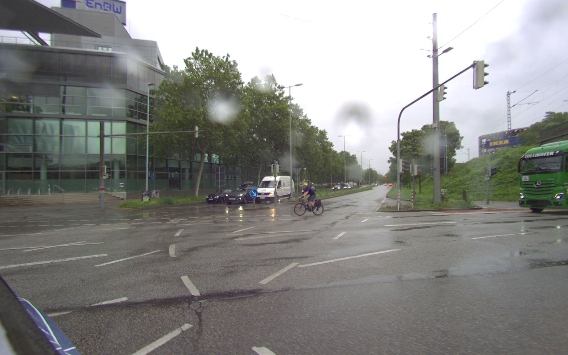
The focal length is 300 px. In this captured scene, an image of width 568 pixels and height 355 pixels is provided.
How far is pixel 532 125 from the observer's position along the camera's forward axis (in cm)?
7953

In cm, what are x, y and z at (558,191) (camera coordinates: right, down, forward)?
(1427, 76, 1509)

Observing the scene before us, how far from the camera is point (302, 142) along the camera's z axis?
5902cm

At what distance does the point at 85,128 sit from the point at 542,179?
41188mm

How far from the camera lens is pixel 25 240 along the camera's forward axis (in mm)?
9069

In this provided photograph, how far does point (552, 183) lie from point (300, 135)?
41.7 meters

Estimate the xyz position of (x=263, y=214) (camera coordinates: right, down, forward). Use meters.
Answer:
(-0.91, 2.10, 16.52)

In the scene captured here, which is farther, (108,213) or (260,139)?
(260,139)

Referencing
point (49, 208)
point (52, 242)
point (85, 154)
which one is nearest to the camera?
point (52, 242)

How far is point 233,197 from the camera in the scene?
87.2ft

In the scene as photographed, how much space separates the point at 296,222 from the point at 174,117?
1793 centimetres

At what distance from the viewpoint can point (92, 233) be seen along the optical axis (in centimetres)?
1019

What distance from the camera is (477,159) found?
52.2 metres

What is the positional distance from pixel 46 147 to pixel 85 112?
13.8 meters

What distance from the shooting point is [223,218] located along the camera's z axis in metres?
15.5

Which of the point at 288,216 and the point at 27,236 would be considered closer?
the point at 27,236

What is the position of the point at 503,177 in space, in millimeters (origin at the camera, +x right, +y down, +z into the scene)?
(23710, 152, 31281)

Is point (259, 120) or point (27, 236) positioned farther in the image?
point (259, 120)

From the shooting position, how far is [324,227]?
1110 centimetres

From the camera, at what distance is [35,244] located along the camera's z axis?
816cm

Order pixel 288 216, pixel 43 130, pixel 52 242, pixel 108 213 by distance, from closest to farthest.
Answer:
pixel 52 242 < pixel 288 216 < pixel 108 213 < pixel 43 130

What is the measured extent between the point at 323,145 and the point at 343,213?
5549 cm

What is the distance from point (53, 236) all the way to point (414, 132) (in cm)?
3758
